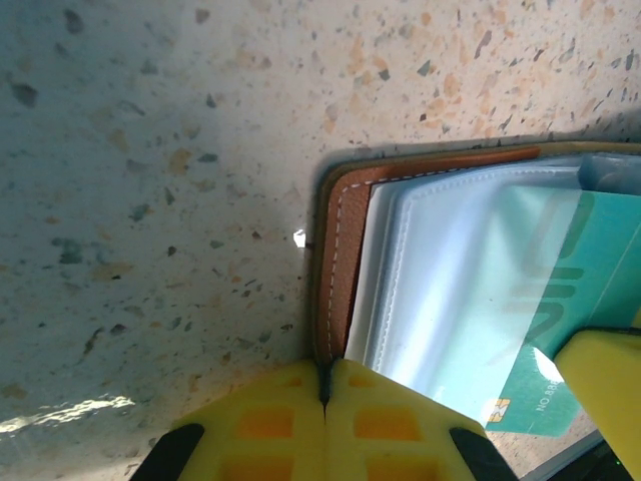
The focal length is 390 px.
Q: In this image, how far are the gripper's fingertips from the teal credit card at (593, 285)?
(a) 6.2 inches (b) 3.0 inches
A: b
